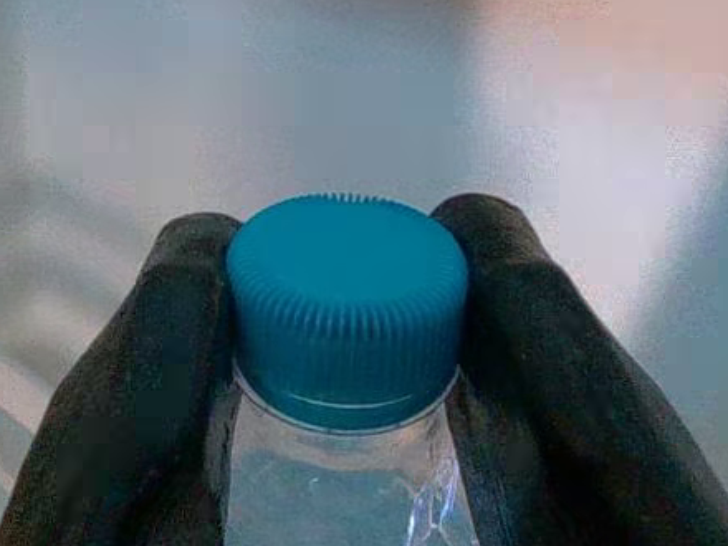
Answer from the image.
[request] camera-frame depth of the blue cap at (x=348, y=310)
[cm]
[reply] 7.0
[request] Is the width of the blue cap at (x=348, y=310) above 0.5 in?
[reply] yes
